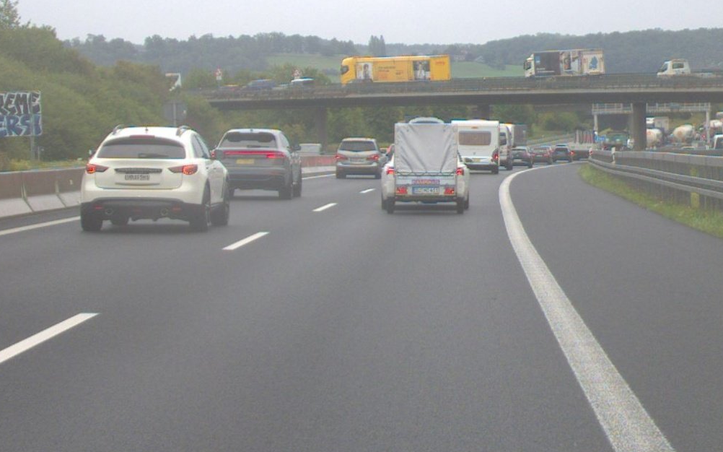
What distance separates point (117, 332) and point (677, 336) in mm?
4228

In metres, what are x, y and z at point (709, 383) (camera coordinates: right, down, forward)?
(2.12, 0.95, 14.98)

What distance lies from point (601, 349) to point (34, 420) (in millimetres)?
5393

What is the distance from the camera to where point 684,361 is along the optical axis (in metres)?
16.4

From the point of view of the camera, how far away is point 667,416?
43.6ft

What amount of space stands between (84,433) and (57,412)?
966 millimetres

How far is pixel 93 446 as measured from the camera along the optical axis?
1207 centimetres

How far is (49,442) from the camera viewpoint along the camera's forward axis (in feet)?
40.1

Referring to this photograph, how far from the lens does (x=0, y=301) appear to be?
2202 cm

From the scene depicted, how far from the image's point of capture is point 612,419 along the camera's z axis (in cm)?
1313

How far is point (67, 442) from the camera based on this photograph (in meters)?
12.5

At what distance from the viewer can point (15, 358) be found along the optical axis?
16637 millimetres

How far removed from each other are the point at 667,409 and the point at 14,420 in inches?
140

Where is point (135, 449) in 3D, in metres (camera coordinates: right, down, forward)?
(-1.07, 1.06, 11.86)

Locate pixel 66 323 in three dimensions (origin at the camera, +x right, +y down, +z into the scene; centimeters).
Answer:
(-231, 76, 1953)

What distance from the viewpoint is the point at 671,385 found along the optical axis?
15.1 meters

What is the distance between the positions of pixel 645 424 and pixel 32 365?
4.77 meters
